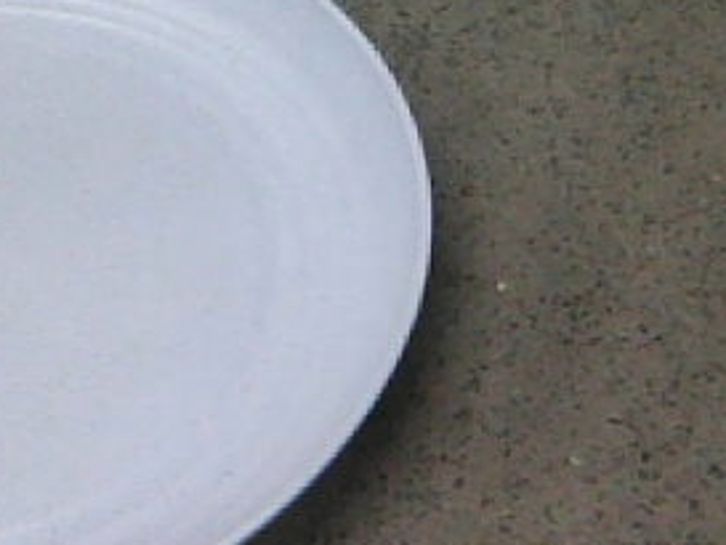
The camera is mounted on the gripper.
Operator: Depth estimate for the point at (562, 102), please. Use a full sentence.
Robot: In camera coordinates, the point at (562, 102) has a depth of 36.3 centimetres.
Operator: Can you see whether the point at (397, 168) or the point at (136, 35) is farther from the camera? Use a full sentence.
Robot: Of the point at (397, 168) and the point at (136, 35), the one with the larger depth is the point at (136, 35).
Operator: Depth to the point at (105, 248), please. Use a full sentence.
Robot: The distance from the camera to the point at (105, 248) comes out to 32.0 centimetres.
Operator: Is distance camera to the point at (575, 421) smaller than 10 centimetres? True or false?
Robot: false
Operator: If I drew a straight line from the point at (575, 421) to the point at (562, 102), how long would it be? Use a full sentence.
Robot: The distance of the point at (575, 421) from the point at (562, 102) is about 10.4 centimetres.
Operator: Let me know the depth of the point at (674, 280). Use a full sentence.
Robot: The range from the camera to the point at (674, 280) is 32.5 centimetres.
Operator: Distance of the point at (176, 458) from the lens? Use a full sentence.
Robot: In camera coordinates, the point at (176, 458) has a depth of 28.1 centimetres.
